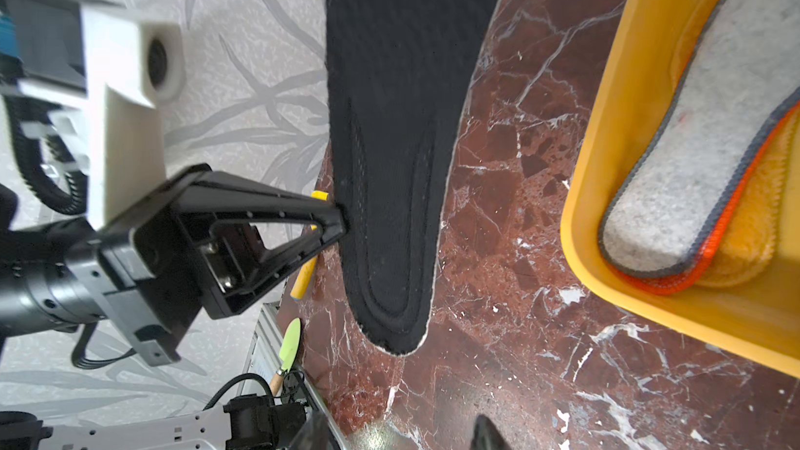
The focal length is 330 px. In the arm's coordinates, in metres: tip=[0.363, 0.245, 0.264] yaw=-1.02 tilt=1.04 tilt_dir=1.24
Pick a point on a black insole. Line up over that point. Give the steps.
Black insole: at (413, 0)
Where the gripper would land: (630, 372)
Offset right in the picture ≈ 0.013 m (measured parallel to the ground, though from here the point appears left of the landing spot)
Offset up in the picture ≈ 0.133 m
Picture right, in the arm's axes = (cos(yaw), sin(yaw)) = (cos(-1.02), sin(-1.02)) = (0.523, -0.852)
Picture up, in the arm's axes = (-sin(yaw), cos(yaw)) = (0.852, 0.523)
Move = offset right · picture right + offset up · picture up = 0.013 · (0.523, -0.852) + 0.133 · (0.852, 0.523) = (0.120, 0.058) m
New position = tip + move = (0.363, 0.245) + (0.120, 0.058) = (0.483, 0.303) m
Length of the move = √(0.120² + 0.058²) = 0.133 m
Lined up before moving (within 0.02 m)? 0.133 ≥ 0.02, so no
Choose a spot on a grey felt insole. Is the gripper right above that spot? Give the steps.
Grey felt insole: at (757, 42)
Where the gripper would land: (630, 372)
Offset right in the picture ≈ 0.107 m
Offset up in the picture ≈ 0.197 m
Picture right, in the arm's axes = (cos(yaw), sin(yaw)) = (cos(-1.02), sin(-1.02)) = (0.523, -0.852)
Picture up, in the arm's axes = (-sin(yaw), cos(yaw)) = (0.852, 0.523)
Move = offset right · picture right + offset up · picture up = 0.107 · (0.523, -0.852) + 0.197 · (0.852, 0.523) = (0.224, 0.012) m
New position = tip + move = (0.363, 0.245) + (0.224, 0.012) = (0.587, 0.257) m
Length of the move = √(0.224² + 0.012²) = 0.224 m
Lined up (within 0.02 m)? 0.224 ≥ 0.02, so no
